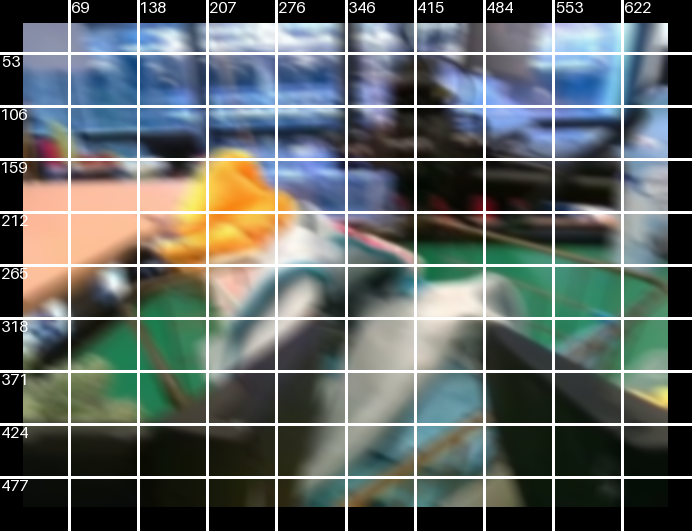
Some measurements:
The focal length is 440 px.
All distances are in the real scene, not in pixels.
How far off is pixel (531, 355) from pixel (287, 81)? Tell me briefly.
The real-world distance between pixel (287, 81) and pixel (531, 355) is approximately 3.274m.

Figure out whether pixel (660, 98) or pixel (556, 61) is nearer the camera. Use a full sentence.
Checking pixel (556, 61) against pixel (660, 98), the one with less depth is pixel (660, 98).

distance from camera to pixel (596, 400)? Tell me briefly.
The depth of pixel (596, 400) is 0.066m.

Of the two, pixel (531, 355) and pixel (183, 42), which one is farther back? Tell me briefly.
For pixel (531, 355) versus pixel (183, 42), the deeper object is pixel (183, 42).

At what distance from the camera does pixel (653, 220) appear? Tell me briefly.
The image puts pixel (653, 220) at a depth of 0.563m.

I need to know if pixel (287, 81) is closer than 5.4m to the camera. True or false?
True.

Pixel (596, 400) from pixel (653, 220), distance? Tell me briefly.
As the crow flies, pixel (596, 400) to pixel (653, 220) is 0.623m.

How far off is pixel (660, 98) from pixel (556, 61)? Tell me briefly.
The distance of pixel (556, 61) from pixel (660, 98) is about 2.931m.

